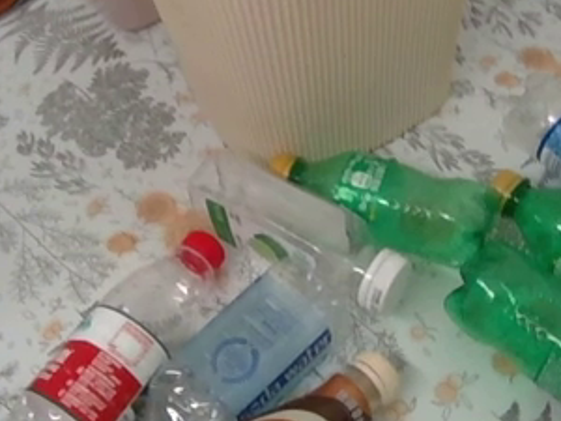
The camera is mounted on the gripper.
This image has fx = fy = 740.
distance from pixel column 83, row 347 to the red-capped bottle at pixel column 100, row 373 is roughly 2 cm
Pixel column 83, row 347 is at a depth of 44 cm.
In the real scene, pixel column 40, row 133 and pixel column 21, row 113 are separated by 4 cm, point to point.
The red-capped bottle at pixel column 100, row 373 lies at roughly 43 cm from the camera.
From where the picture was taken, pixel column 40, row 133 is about 64 cm away.
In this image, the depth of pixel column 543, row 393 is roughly 46 cm.
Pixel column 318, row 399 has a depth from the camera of 43 cm.
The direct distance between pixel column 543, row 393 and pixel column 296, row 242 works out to 18 cm.
